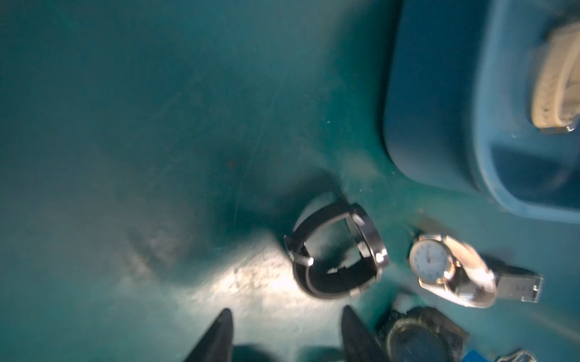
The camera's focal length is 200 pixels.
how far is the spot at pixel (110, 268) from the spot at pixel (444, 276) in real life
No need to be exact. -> The distance is about 21 cm.
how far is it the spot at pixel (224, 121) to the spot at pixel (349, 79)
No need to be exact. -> Around 8 cm.
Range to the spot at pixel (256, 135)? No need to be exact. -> I'd estimate 11 cm.
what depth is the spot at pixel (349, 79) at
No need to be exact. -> Approximately 12 cm.
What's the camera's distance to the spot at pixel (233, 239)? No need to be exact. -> 12 cm, roughly.
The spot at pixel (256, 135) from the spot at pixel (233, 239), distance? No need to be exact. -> About 6 cm apart.
